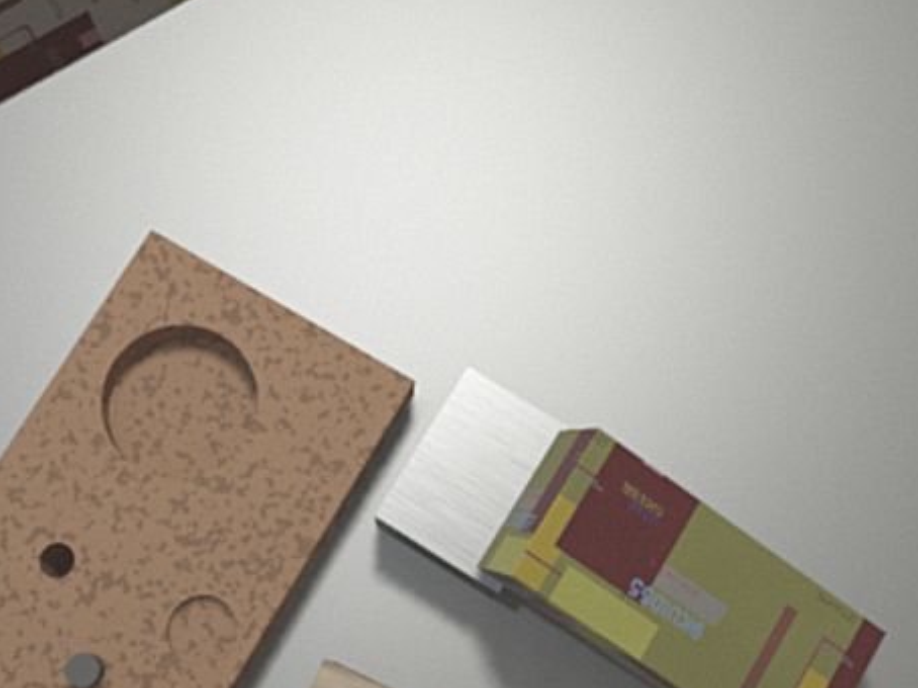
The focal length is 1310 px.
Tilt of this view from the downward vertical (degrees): 15°
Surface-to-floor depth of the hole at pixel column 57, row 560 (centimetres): 1.9 centimeters
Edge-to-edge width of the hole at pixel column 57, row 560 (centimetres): 1.1 centimeters
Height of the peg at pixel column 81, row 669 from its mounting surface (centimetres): 0.9 centimeters
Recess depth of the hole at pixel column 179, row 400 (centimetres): 1.2 centimeters
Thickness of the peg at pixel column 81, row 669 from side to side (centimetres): 1.0 centimeters
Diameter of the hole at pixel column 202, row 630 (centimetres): 2.1 centimeters
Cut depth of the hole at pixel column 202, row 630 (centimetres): 0.3 centimeters
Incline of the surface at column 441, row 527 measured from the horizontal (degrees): 0°
